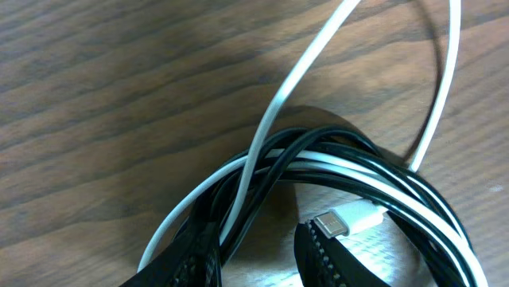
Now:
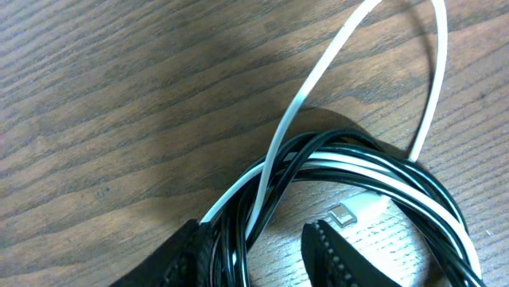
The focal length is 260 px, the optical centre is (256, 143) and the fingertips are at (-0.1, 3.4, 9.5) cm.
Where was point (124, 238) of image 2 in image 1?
[45, 272]
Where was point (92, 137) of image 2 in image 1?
[4, 148]
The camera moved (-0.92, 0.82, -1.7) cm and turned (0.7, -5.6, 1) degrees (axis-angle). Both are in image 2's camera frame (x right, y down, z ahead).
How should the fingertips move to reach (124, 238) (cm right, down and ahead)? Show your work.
In image 1: (45, 272)
Lens distortion: small
Corrected for the turn = (45, 272) rotated by (-0.7, 5.6, -1) degrees = (85, 270)
Disparity in x = 85 - 124 = -39 px
Pixels from centre = 85 - 256 = -171 px
Depth = (focal length × move right - pixels from centre × move ahead) / disparity = (260 × (-0.92) - (-171) × (-1.7)) / (-39) = (-239.2 - 290.7) / (-39) = -529.9 / (-39) = 13.6 cm
Right of the camera = (x - centre x) × depth / focal length = (124 - 256) × 13.6 / 260 = -6.9 cm
Down from the camera = (y - centre y) × depth / focal length = (238 - 143) × 13.6 / 260 = 5.0 cm
From the fingertips = (right, down, depth) - fingertips = (-6.9, 5.0, 13.6) - (-0.1, 3.4, 9.5) = (-6.8, 1.6, 4.1) cm
Would the fingertips close on that exact spot? no
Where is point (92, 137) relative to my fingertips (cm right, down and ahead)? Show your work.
In image 1: (4, 148)
Lens distortion: small
Corrected for the turn = (4, 148) rotated by (-0.7, 5.6, -1) degrees = (49, 154)
Disparity in x = 49 - 92 = -43 px
Pixels from centre = 49 - 256 = -207 px
Depth = (focal length × move right - pixels from centre × move ahead) / disparity = (260 × (-0.92) - (-207) × (-1.7)) / (-43) = (-239.2 - 351.9) / (-43) = -591.1 / (-43) = 13.7 cm
Right of the camera ≈ -8.8 cm
Down from the camera ≈ -0.3 cm
From the fingertips = (right, down, depth) - fingertips = (-8.8, -0.3, 13.7) - (-0.1, 3.4, 9.5) = (-8.7, -3.7, 4.2) cm
Would the fingertips close on that exact spot? no
